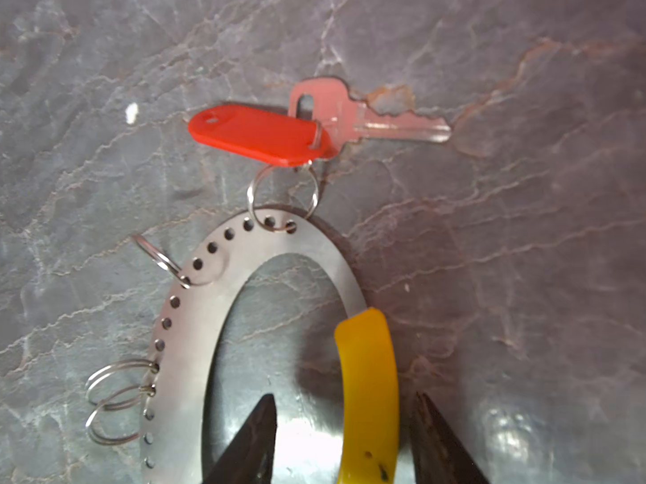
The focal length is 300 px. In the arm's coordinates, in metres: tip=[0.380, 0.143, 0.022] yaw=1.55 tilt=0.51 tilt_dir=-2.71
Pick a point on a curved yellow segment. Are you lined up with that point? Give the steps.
Curved yellow segment: at (364, 343)
Spot straight below the gripper: (338, 409)
Offset right in the picture: about 0.009 m
Offset up in the picture: about 0.019 m
Picture right, in the arm's axes = (cos(yaw), sin(yaw)) = (cos(1.55), sin(1.55)) = (0.021, 1.000)
Picture up, in the arm's axes = (-sin(yaw), cos(yaw)) = (-1.000, 0.021)
Move = offset right * picture right + offset up * picture up = 0.009 * (0.021, 1.000) + 0.019 * (-1.000, 0.021) = (-0.019, 0.009) m
New position = tip + move = (0.380, 0.143) + (-0.019, 0.009) = (0.361, 0.152) m
Length of the move = sqrt((-0.019)^2 + 0.009^2) = 0.021 m
Lined up (within 0.02 m)? 0.021 >= 0.02, so no
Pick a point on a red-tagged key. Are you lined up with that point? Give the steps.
Red-tagged key: at (278, 139)
Spot straight below the gripper: (338, 409)
Offset right in the picture: about -0.017 m
Offset up in the picture: about 0.080 m
Picture right, in the arm's axes = (cos(yaw), sin(yaw)) = (cos(1.55), sin(1.55)) = (0.021, 1.000)
Picture up, in the arm's axes = (-sin(yaw), cos(yaw)) = (-1.000, 0.021)
Move = offset right * picture right + offset up * picture up = -0.017 * (0.021, 1.000) + 0.080 * (-1.000, 0.021) = (-0.080, -0.015) m
New position = tip + move = (0.380, 0.143) + (-0.080, -0.015) = (0.300, 0.128) m
Length of the move = sqrt((-0.080)^2 + (-0.015)^2) = 0.081 m
Lined up (within 0.02 m)? 0.081 >= 0.02, so no
